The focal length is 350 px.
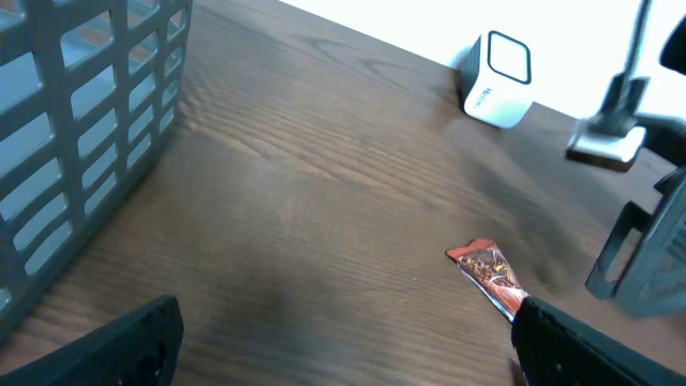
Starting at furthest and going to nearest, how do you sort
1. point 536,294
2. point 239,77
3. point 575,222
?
point 575,222, point 239,77, point 536,294

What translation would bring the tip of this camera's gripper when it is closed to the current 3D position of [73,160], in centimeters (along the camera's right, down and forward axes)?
(-11.1, -4.7, 4.7)

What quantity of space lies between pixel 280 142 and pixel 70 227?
188mm

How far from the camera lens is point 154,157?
251 mm

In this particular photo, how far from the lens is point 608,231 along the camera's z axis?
435 mm

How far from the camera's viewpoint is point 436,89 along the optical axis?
0.52 meters

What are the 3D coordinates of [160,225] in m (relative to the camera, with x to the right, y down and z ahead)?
(-0.125, 0.022, 0.235)

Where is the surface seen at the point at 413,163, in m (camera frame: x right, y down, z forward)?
(0.074, -0.033, 0.381)

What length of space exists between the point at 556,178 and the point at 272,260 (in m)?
0.42

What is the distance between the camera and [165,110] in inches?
8.85

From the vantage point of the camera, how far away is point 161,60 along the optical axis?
0.18 metres

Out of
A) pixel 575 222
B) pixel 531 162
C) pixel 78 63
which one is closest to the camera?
pixel 78 63

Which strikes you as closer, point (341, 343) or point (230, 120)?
point (341, 343)

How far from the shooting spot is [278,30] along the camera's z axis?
1.531ft

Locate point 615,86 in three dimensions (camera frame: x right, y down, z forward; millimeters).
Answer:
(179, -71, 228)

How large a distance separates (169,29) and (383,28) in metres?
0.43

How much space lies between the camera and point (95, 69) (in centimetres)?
13.0

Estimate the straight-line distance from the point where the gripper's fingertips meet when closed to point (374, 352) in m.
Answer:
0.15

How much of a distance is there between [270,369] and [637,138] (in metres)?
0.27

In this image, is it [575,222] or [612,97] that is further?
[575,222]

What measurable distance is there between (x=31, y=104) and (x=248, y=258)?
156mm

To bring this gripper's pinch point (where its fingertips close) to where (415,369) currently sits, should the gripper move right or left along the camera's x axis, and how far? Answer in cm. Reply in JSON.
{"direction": "right", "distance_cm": 4.8}

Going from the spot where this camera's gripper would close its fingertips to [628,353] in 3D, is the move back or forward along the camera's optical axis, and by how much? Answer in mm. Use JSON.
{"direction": "back", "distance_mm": 31}

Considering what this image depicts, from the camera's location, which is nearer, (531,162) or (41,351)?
(41,351)

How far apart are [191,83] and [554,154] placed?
0.50 m

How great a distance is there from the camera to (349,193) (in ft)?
1.04

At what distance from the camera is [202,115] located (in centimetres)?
31.6
